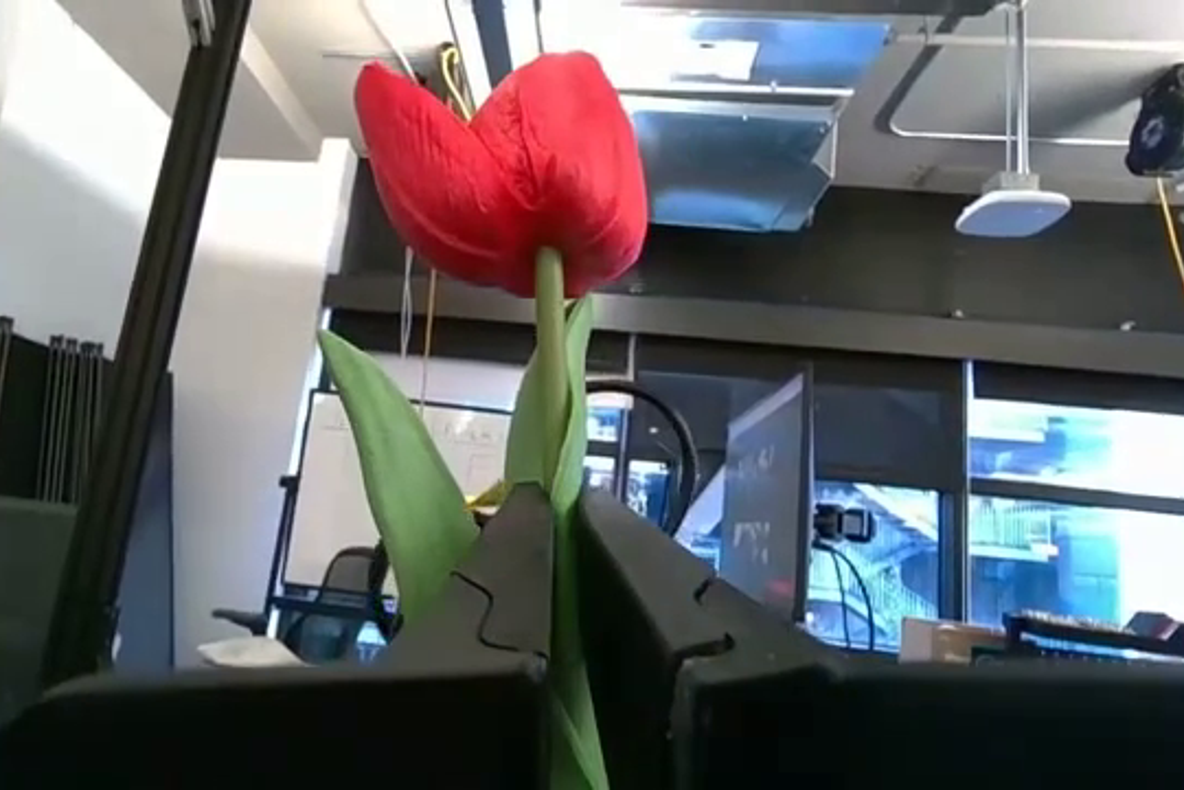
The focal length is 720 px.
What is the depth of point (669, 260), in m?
3.537
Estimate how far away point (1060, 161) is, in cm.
320.0
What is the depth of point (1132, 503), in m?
3.126
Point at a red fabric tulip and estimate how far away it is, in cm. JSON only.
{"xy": [505, 185], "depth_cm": 11.8}
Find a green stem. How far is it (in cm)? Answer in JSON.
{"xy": [549, 260], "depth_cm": 12.0}
